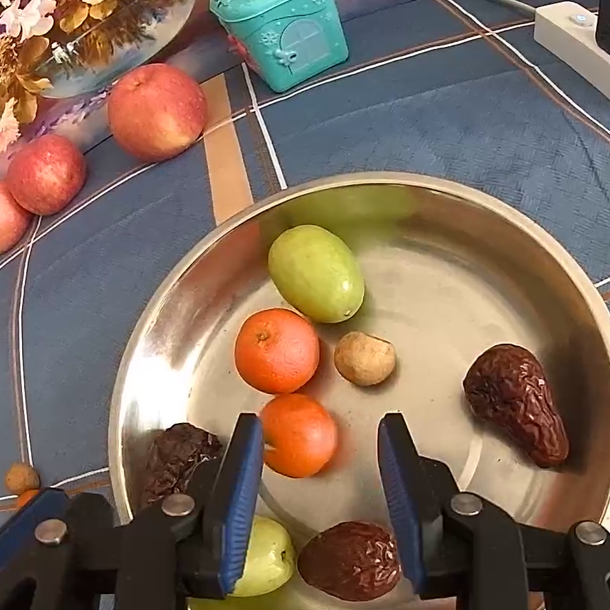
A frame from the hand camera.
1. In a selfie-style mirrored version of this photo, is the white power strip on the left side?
yes
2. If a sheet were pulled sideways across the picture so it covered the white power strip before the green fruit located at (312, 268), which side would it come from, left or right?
right
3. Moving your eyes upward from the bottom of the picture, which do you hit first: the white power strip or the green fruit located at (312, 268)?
the green fruit
